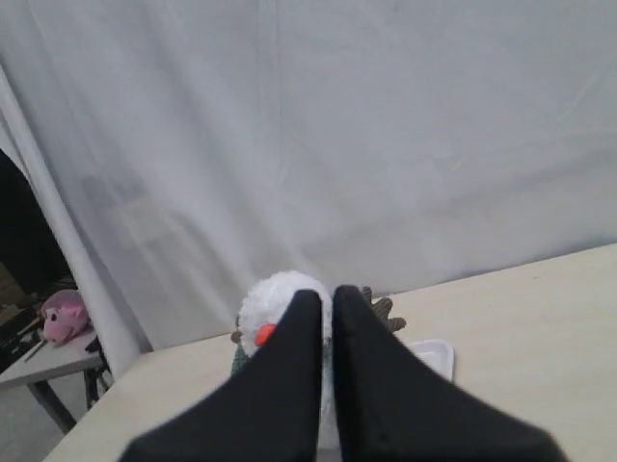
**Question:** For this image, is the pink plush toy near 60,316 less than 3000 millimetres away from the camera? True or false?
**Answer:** true

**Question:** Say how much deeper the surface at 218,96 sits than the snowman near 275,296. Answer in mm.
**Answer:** 222

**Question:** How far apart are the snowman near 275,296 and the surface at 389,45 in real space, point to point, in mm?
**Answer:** 355

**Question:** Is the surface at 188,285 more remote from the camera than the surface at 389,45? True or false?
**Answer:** true

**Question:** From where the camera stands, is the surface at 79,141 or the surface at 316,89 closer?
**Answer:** surface at 316,89

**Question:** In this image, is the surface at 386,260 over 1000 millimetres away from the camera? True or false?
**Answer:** false

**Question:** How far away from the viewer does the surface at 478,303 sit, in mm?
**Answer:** 643

